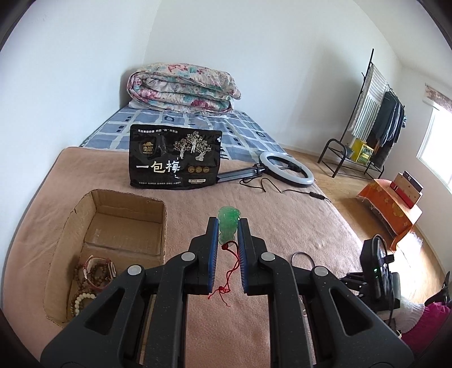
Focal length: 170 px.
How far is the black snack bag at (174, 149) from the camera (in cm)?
42.4
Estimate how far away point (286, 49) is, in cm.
131.6
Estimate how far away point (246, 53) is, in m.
1.294
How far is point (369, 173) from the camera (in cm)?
244.2
